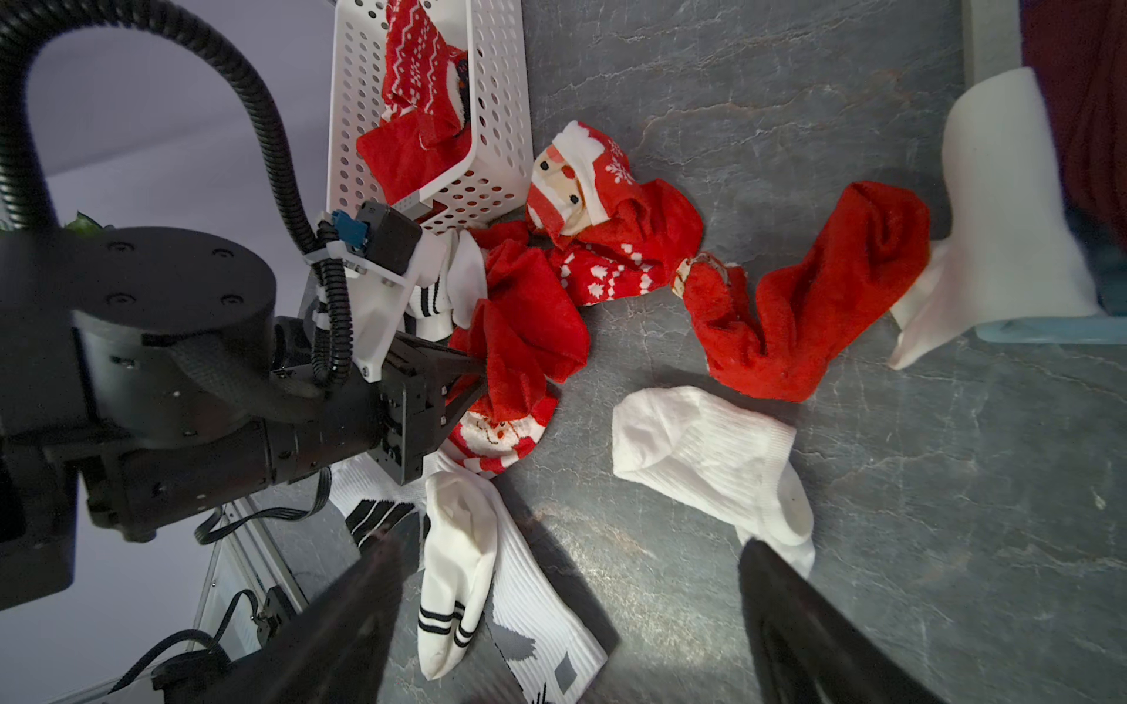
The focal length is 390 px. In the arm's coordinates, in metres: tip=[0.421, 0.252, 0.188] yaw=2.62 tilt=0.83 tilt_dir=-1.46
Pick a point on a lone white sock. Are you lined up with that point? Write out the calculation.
Lone white sock: pixel (702, 452)
Spot straight below the gripper: (715, 483)
Error right in the image ≈ -0.007 m
Error up in the image ≈ 0.016 m
Image right, in the arm's axes = (cos(yaw), sin(yaw)) = (cos(2.62), sin(2.62)) = (-0.867, 0.498)
Image up, in the arm's axes = (-sin(yaw), cos(yaw)) = (-0.498, -0.867)
Move = error right · image right + error up · image up = -0.007 · (-0.867, 0.498) + 0.016 · (-0.498, -0.867) = (-0.002, -0.017) m
New position = tip + move = (0.421, 0.252) + (-0.002, -0.017) = (0.419, 0.235) m
Distance to move = √((-0.002)² + (-0.017)²) = 0.017 m
Lined up (within 0.02 m)? 0.017 < 0.02, so yes
